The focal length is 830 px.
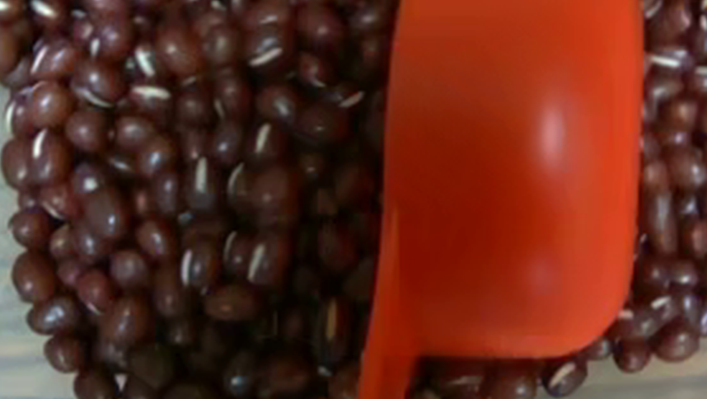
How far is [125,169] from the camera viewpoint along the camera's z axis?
0.381 ft

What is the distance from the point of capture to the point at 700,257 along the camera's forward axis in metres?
0.133

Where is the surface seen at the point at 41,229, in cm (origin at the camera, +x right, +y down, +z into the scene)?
(-4.3, 0.4, 11.6)

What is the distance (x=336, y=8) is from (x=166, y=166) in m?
0.032

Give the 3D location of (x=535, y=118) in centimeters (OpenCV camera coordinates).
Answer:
(2.1, -0.9, 9.4)

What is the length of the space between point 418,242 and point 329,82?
0.030 meters

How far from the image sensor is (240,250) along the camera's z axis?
0.379 feet

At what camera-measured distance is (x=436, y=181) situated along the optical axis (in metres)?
0.095

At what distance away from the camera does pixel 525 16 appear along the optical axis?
9.6cm

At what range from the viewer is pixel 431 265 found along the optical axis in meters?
0.097

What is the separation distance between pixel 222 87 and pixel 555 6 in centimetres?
4.6

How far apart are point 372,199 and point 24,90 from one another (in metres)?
0.050

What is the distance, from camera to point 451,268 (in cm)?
9.6

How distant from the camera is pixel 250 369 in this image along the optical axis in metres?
0.117

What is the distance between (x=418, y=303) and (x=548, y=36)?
0.114 ft

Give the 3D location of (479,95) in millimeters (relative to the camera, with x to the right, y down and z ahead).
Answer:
(15, -12, 94)

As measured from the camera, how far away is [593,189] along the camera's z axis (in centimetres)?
9.6
